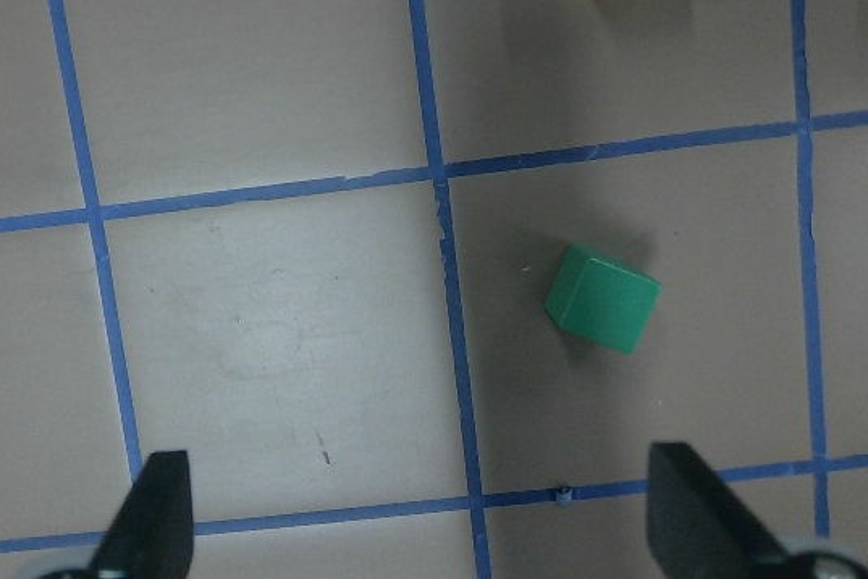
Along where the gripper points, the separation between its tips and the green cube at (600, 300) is 30.0 cm.
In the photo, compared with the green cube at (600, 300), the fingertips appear lower.
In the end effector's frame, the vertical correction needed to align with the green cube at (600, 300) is 4.2 cm down.
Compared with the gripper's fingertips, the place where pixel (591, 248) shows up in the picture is higher.
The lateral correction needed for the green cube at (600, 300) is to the right.
